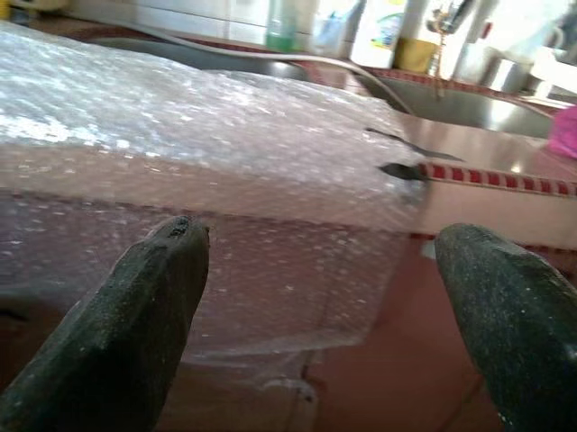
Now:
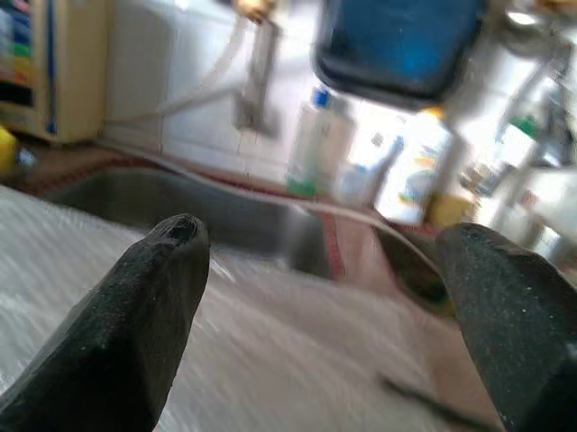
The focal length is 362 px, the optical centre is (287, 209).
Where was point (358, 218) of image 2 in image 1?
[337, 64]
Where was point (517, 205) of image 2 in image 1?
[477, 40]
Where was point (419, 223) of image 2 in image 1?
[390, 66]
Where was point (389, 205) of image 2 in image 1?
[362, 51]
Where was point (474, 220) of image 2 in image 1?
[440, 60]
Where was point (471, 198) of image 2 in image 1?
[437, 39]
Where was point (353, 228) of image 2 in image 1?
[333, 70]
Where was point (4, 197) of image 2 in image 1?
[28, 33]
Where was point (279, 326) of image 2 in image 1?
[291, 101]
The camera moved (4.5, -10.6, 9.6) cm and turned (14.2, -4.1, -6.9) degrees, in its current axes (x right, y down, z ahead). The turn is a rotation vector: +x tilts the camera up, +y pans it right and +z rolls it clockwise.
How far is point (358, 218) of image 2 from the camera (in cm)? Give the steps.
Same point in image 1: (337, 64)
Lens distortion: small
Without the rotation = (337, 64) rotated by (-14.2, 4.1, 6.9) degrees = (371, 167)
Disparity in y = 167 - 218 = -51 px
Pixels from centre = 167 - 209 = -42 px
Depth = (focal length * move down - pixels from centre * move ahead) / disparity = (362 * (-10.6) - (-42) * 9.6) / (-51) = (-3837.2 - (-403.2)) / (-51) = -3434 / (-51) = 67.3 cm
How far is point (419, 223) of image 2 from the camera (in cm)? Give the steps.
Same point in image 1: (390, 66)
Lens distortion: small
Without the rotation = (390, 66) rotated by (-14.2, 4.1, 6.9) degrees = (422, 174)
Disparity in y = 174 - 223 = -49 px
Pixels from centre = 174 - 209 = -35 px
Depth = (focal length * move down - pixels from centre * move ahead) / disparity = (362 * (-10.6) - (-35) * 9.6) / (-49) = (-3837.2 - (-336)) / (-49) = -3501.2 / (-49) = 71.5 cm
